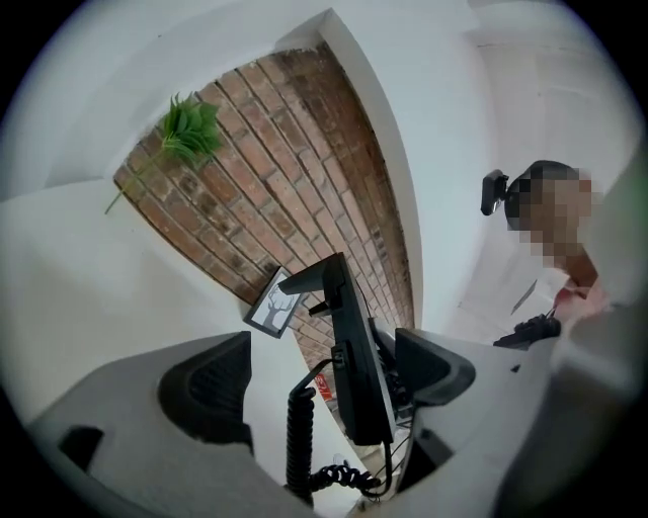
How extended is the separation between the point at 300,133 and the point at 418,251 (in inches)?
26.28

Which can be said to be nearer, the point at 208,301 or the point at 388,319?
the point at 208,301

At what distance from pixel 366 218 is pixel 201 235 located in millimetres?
550

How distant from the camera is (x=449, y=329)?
3.127 meters

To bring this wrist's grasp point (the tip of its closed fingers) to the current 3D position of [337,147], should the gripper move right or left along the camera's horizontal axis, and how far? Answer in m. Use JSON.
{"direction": "right", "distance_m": 0.033}

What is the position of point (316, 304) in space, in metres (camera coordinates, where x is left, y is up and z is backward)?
(0.035, -0.198, -0.643)

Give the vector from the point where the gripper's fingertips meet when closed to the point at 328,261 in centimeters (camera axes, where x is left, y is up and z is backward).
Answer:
(0.3, 5.0, -7.4)

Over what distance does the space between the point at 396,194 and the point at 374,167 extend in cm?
13.3

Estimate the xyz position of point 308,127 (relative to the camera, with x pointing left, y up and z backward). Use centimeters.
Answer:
(4.5, 36.3, -34.5)

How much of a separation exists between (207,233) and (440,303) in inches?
74.34

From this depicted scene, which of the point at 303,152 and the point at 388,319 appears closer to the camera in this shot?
the point at 303,152

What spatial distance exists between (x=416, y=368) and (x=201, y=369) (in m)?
0.101

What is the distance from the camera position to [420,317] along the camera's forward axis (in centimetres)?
122.7

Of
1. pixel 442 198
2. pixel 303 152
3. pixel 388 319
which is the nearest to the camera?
pixel 303 152

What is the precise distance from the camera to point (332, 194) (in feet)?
1.544

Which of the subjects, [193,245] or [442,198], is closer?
[193,245]

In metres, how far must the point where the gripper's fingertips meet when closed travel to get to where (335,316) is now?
0.032

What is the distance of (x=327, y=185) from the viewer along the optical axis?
1.475ft

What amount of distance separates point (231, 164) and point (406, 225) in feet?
2.163

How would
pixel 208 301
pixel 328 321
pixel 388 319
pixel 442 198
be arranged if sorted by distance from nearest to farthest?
1. pixel 208 301
2. pixel 442 198
3. pixel 328 321
4. pixel 388 319

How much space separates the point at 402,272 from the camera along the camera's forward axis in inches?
35.48

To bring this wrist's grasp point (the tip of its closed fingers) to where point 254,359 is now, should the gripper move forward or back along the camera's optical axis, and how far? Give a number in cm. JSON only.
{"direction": "forward", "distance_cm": 21.0}

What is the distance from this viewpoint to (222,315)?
13.08 inches

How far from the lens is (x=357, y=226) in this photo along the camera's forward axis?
574 mm

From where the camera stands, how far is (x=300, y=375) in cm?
41.2

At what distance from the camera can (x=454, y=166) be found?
0.475 metres

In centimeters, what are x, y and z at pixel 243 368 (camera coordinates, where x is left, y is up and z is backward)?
(4.8, -6.6, -7.3)
